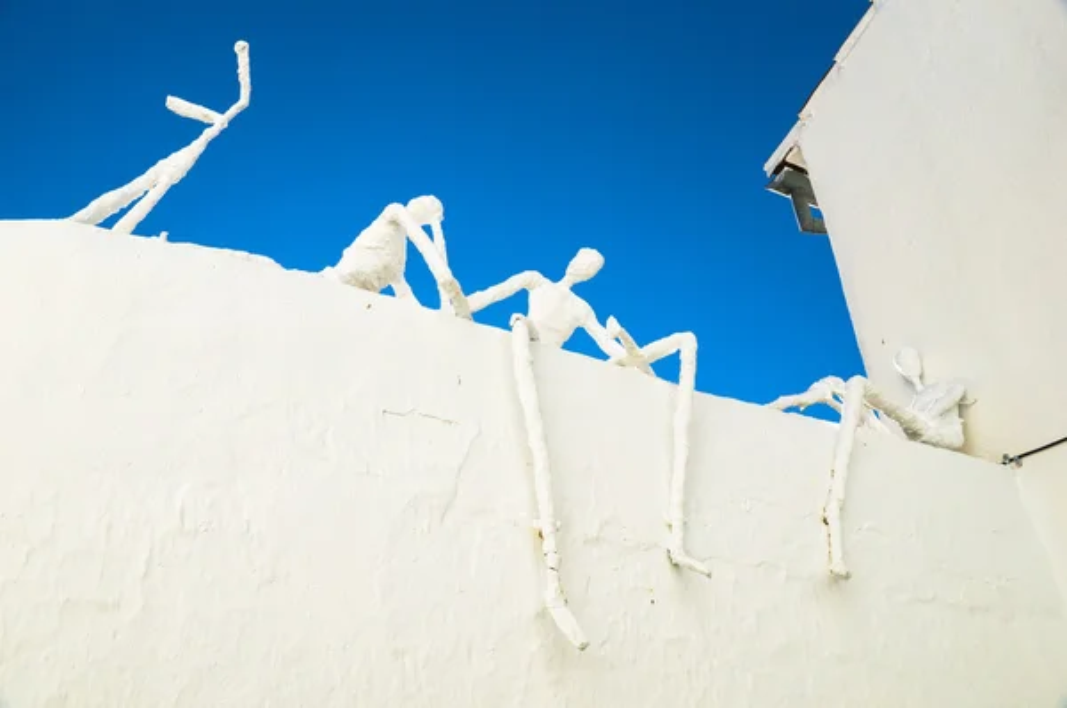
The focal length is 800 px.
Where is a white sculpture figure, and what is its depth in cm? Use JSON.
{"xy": [550, 331], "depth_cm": 268.1}
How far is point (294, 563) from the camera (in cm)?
174.4
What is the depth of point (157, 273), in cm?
190.5
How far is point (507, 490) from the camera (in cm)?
206.9
